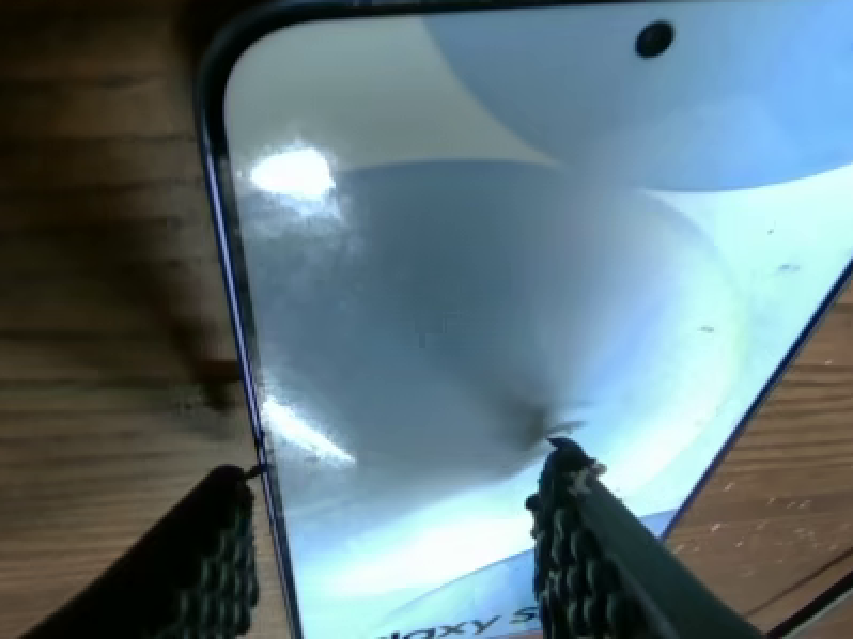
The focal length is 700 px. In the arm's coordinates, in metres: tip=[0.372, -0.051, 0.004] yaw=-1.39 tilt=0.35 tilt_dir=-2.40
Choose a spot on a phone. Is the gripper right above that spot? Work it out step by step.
Phone: pixel (574, 146)
Going straight down, the gripper lands at: (359, 466)
Offset right in the image ≈ 0.021 m
Offset up in the image ≈ 0.052 m
Image right, in the arm's axes = (cos(yaw), sin(yaw)) = (cos(-1.39), sin(-1.39)) = (0.180, -0.984)
Image up, in the arm's axes = (-sin(yaw), cos(yaw)) = (0.984, 0.180)
Move = offset right · image right + offset up · image up = 0.021 · (0.180, -0.984) + 0.052 · (0.984, 0.180) = (0.055, -0.011) m
Goal = tip + move = (0.372, -0.051) + (0.055, -0.011) = (0.427, -0.062) m
Length of the move = √(0.055² + (-0.011)²) = 0.056 m
Lined up (within 0.02 m)? 0.056 ≥ 0.02, so no
